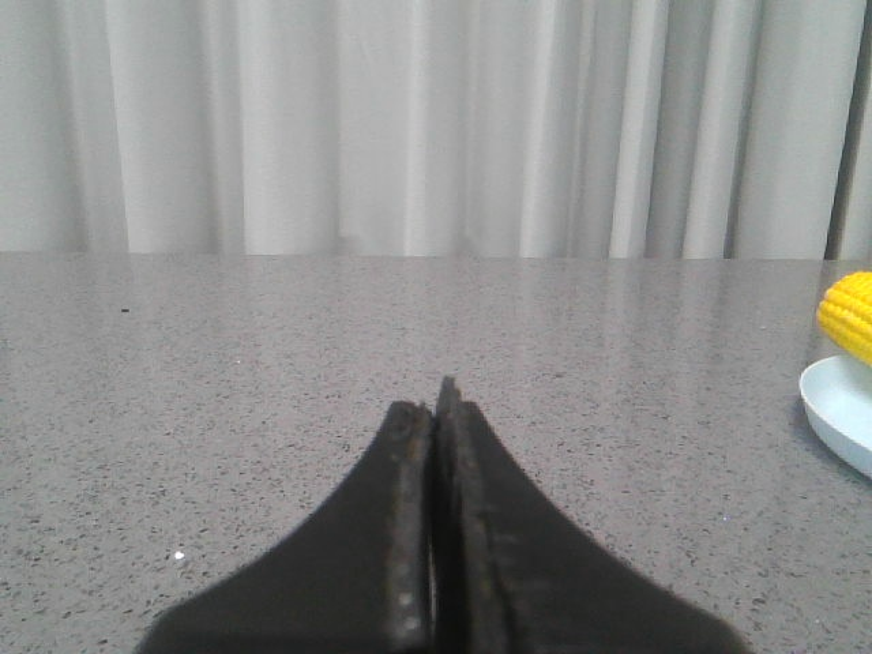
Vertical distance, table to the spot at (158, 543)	0.0 inches.
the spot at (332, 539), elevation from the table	4.9 inches.
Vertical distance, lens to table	6.7 inches.
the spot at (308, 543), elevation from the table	4.9 inches.
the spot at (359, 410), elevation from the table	0.0 inches.
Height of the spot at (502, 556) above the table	4.9 inches.
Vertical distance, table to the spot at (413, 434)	4.7 inches.
